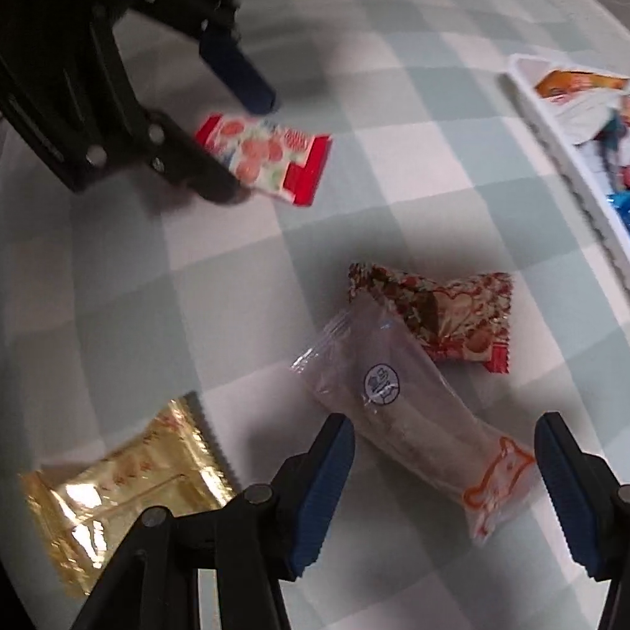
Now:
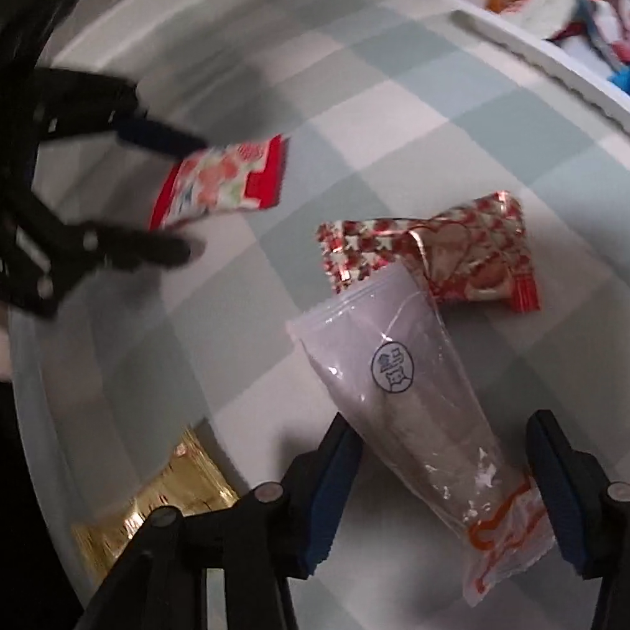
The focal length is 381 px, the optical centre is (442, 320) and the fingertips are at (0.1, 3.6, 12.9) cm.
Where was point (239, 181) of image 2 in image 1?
[281, 167]
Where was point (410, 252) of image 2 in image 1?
[427, 309]
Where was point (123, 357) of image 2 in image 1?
[109, 300]
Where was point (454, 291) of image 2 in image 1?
[453, 349]
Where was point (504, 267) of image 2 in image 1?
[489, 334]
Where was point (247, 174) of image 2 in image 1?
[289, 163]
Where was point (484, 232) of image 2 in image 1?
[482, 304]
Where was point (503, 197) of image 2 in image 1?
[502, 277]
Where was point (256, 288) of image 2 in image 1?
[272, 280]
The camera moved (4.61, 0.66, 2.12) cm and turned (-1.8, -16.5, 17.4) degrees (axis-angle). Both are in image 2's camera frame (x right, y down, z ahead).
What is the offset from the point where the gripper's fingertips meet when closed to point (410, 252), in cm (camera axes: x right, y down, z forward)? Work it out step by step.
Match in image 1: (427, 309)
Lens distortion: small
With the camera's turn undone = (427, 309) rotated by (1.8, 16.5, -17.4) degrees = (532, 285)
Disparity in x = 532 - 410 = 122 px
Pixels from centre = 532 - 442 = 90 px
Depth = (focal length · move right - pixels from centre · move ahead) / disparity = (381 · 4.61 - 90 · 2.12) / 122 = (1756.41 - 190.8) / 122 = 1565.61 / 122 = 12.8 cm
Right of the camera = (x - centre x) · depth / focal length = (410 - 442) · 12.8 / 381 = -1.1 cm
Down from the camera = (y - centre y) · depth / focal length = (252 - 320) · 12.8 / 381 = -2.3 cm
Offset = (right, down, depth) - fingertips = (-1.1, -2.3, 12.8) - (0.1, 3.6, 12.9) = (-1.2, -5.9, -0.1) cm
Between the fingers? no
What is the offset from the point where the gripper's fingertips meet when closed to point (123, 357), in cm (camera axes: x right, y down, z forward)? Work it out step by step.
Match in image 1: (109, 300)
Lens distortion: too large to triangulate
Depth ≈ 12.9 cm
Right of the camera ≈ -14.7 cm
Down from the camera ≈ 1.7 cm
Offset = (right, down, depth) - fingertips = (-14.7, 1.7, 12.9) - (0.1, 3.6, 12.9) = (-14.8, -1.9, 0.0) cm
Between the fingers? no
